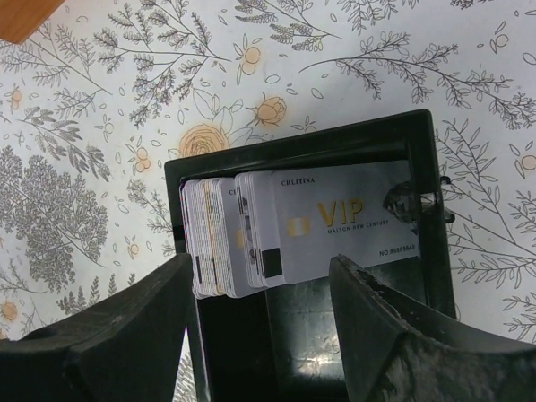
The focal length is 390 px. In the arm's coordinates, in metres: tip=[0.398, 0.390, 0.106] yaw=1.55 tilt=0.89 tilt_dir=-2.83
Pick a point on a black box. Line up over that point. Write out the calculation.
Black box: at (268, 371)
Where the gripper would land: (289, 248)
Error right in the image ≈ -0.032 m
Error up in the image ≈ -0.087 m
Image right, in the arm's axes = (cos(yaw), sin(yaw)) = (cos(1.55), sin(1.55)) = (0.021, 1.000)
Image up, in the arm's axes = (-sin(yaw), cos(yaw)) = (-1.000, 0.021)
Move = error right · image right + error up · image up = -0.032 · (0.021, 1.000) + (-0.087) · (-1.000, 0.021) = (0.086, -0.034) m
Goal = tip + move = (0.398, 0.390) + (0.086, -0.034) = (0.484, 0.356) m
Length of the move = √(0.086² + (-0.034)²) = 0.092 m
Already lined up (within 0.02 m)? 0.092 ≥ 0.02, so no
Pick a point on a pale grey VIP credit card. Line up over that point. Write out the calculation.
Pale grey VIP credit card: at (333, 218)
Where the gripper would land: (289, 248)
Error right in the image ≈ 0.016 m
Error up in the image ≈ 0.013 m
Image right, in the arm's axes = (cos(yaw), sin(yaw)) = (cos(1.55), sin(1.55)) = (0.021, 1.000)
Image up, in the arm's axes = (-sin(yaw), cos(yaw)) = (-1.000, 0.021)
Move = error right · image right + error up · image up = 0.016 · (0.021, 1.000) + 0.013 · (-1.000, 0.021) = (-0.013, 0.016) m
Goal = tip + move = (0.398, 0.390) + (-0.013, 0.016) = (0.385, 0.406) m
Length of the move = √((-0.013)² + 0.016²) = 0.021 m
Already lined up (within 0.02 m)? 0.021 ≥ 0.02, so no
